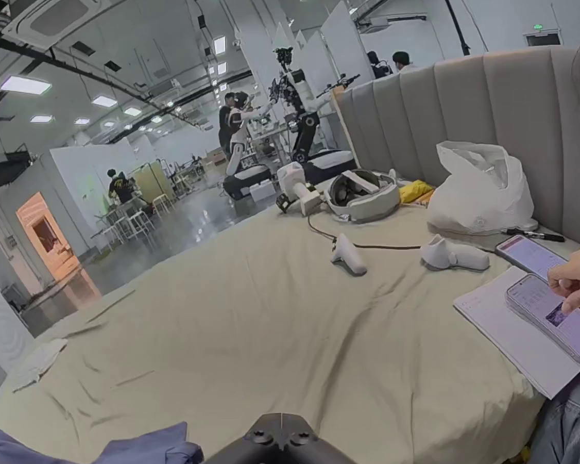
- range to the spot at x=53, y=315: 3.5 m.
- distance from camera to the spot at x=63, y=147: 6.0 m.
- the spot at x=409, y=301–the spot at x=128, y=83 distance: 9.1 m.
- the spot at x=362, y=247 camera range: 0.7 m.
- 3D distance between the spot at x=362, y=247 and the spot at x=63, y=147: 8.3 m.
